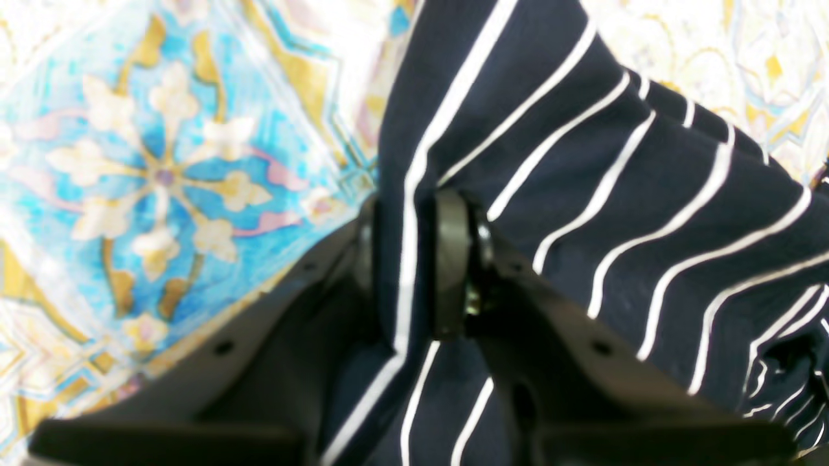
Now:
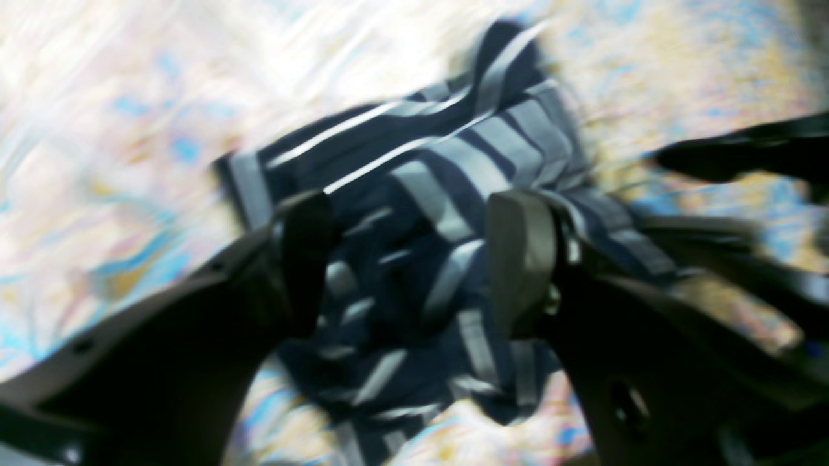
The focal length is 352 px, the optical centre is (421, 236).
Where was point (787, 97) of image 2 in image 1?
out of view
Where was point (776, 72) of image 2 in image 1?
out of view
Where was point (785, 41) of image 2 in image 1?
out of view
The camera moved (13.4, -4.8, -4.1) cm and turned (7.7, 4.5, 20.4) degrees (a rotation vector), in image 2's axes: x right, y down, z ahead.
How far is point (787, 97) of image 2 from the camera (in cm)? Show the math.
Same point in image 1: out of view, so can't triangulate
Estimated depth ≈ 44.6 cm
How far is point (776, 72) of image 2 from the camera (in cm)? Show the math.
Same point in image 1: out of view, so can't triangulate
Estimated depth ≈ 43.6 cm
